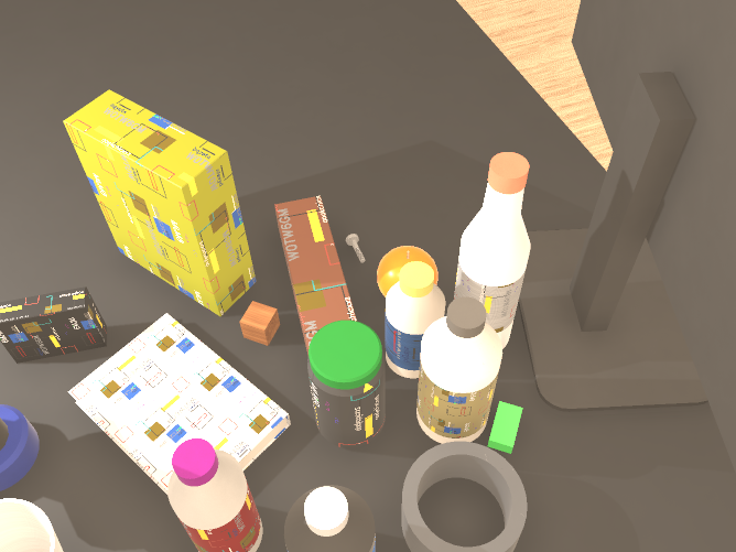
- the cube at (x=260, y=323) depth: 29 in
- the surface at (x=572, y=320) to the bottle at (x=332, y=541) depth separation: 9 in
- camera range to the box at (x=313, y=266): 30 in
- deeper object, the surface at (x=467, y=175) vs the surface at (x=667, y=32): the surface at (x=467, y=175)
